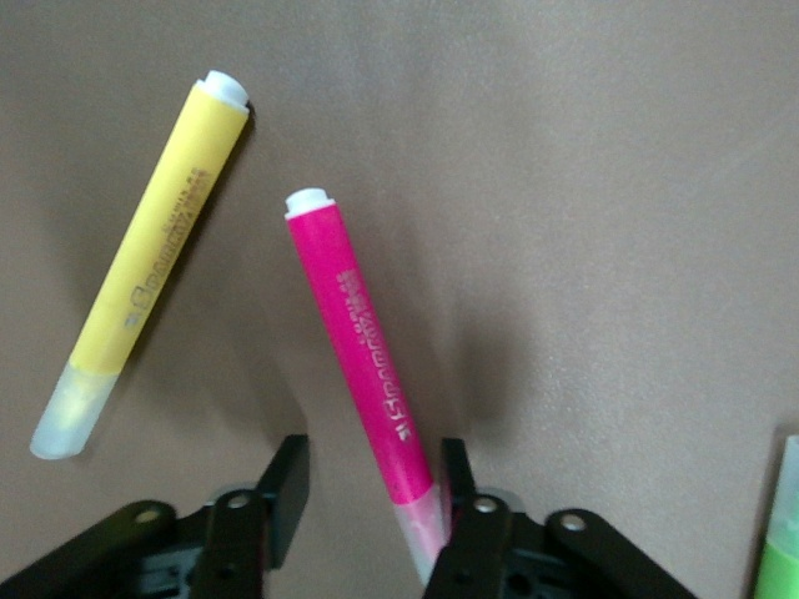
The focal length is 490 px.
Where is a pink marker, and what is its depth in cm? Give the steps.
Location: (315, 219)
Edge pixels: (350, 390), (396, 374)
Apparent size = √((396 − 350)² + (390 − 374)²) = 49 px
Actual size ≈ 1.4 cm
Depth = focal length × actual size ÷ apparent size = 490 × 1.4 ÷ 49 = 14.0 cm
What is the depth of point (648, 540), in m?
0.154
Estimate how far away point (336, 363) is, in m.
0.149
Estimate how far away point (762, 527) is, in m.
0.150
